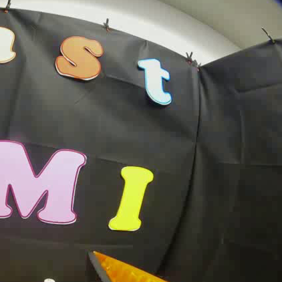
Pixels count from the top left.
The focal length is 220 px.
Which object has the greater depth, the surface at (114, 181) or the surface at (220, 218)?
the surface at (220, 218)
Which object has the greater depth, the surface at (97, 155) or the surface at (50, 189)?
the surface at (97, 155)
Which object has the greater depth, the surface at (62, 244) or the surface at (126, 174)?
the surface at (126, 174)
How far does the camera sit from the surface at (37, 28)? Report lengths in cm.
75.9 centimeters
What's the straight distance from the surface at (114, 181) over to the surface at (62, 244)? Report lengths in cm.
34.3 centimeters
